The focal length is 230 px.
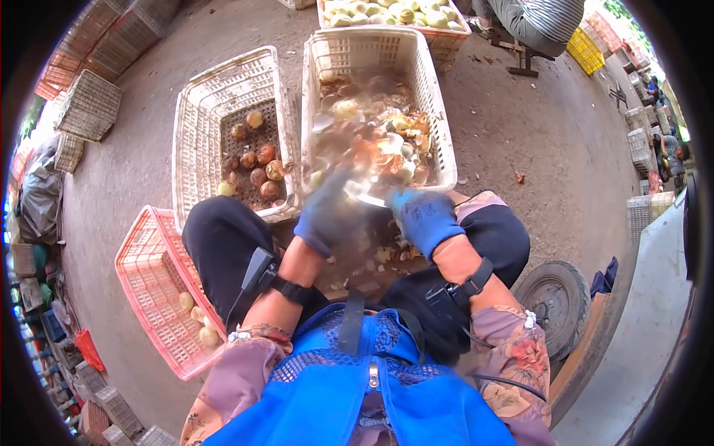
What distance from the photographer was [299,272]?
0.327 metres

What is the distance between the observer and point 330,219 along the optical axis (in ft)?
1.202

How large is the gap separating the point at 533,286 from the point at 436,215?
679 mm

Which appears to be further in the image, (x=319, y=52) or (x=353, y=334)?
(x=319, y=52)

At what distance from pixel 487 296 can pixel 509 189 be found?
2.167 feet

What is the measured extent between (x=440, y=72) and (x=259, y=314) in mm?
962

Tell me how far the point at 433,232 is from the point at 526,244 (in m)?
0.181

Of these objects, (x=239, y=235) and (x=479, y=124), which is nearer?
(x=239, y=235)

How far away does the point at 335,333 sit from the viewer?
1.065 feet

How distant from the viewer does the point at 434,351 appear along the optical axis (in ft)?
1.154

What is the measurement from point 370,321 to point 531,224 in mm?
800

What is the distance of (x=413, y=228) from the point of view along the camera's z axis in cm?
32.4

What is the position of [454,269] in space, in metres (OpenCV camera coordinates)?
(0.140, 0.059, 0.294)

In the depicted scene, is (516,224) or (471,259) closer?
(471,259)

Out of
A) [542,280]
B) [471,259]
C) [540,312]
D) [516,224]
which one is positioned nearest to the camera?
[471,259]

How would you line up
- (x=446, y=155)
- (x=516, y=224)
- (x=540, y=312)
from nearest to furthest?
(x=516, y=224) < (x=446, y=155) < (x=540, y=312)

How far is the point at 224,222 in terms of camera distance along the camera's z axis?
320 mm

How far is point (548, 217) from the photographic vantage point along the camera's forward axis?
2.326 ft

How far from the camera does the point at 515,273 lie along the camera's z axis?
30.1 centimetres

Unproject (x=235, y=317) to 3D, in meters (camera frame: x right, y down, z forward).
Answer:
(-0.195, 0.148, 0.321)

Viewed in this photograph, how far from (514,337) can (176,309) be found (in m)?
1.023

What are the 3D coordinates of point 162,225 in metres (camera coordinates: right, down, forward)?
(-0.547, -0.007, 0.486)

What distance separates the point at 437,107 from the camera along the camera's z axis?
47.3cm
